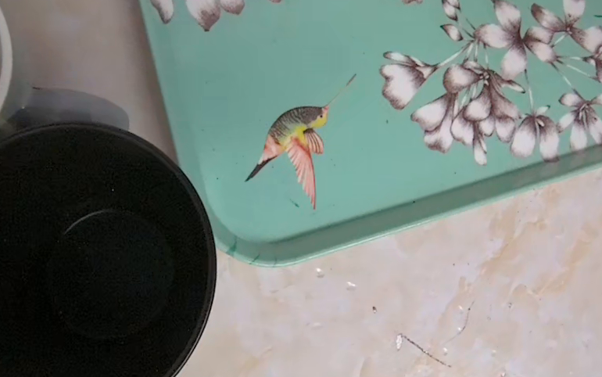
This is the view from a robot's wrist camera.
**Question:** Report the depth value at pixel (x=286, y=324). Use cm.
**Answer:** 27.8 centimetres from the camera.

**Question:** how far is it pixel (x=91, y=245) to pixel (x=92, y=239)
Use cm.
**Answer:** Approximately 0.3 centimetres.

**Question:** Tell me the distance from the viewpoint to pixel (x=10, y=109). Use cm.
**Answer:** I'd estimate 17.2 centimetres.

